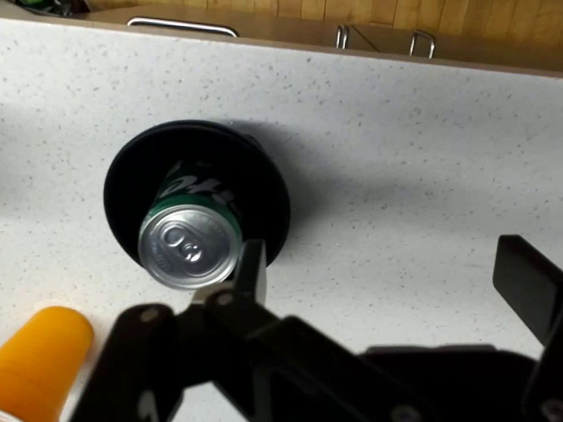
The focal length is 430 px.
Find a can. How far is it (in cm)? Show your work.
Position in the image: (190, 227)
Edges: (168, 285), (222, 177)
Size in the image = √((222 - 168)² + (285 - 177)²) = 121 px
Real size ≈ 7.1 cm
Depth = focal length × real size / size in the image = 430 × 7.1 / 121 = 25.2 cm
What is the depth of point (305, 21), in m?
1.044
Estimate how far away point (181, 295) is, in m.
0.389
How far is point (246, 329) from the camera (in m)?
0.099
